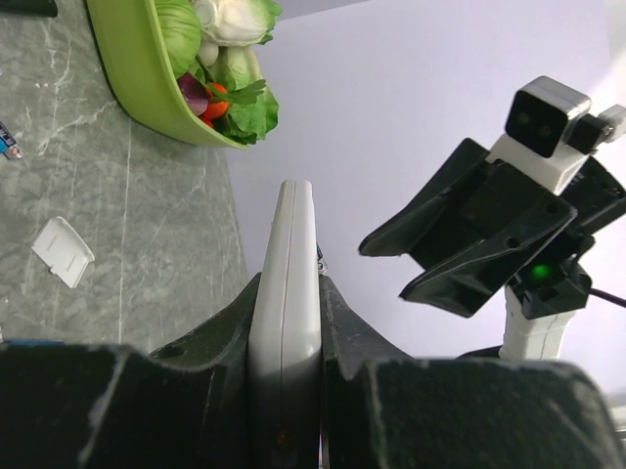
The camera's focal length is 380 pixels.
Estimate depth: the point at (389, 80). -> Around 0.853 metres
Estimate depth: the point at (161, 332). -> Around 0.423 metres
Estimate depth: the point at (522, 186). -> Around 0.267 metres
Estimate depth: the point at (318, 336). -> Around 0.085 metres
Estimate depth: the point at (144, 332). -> Around 0.388 metres
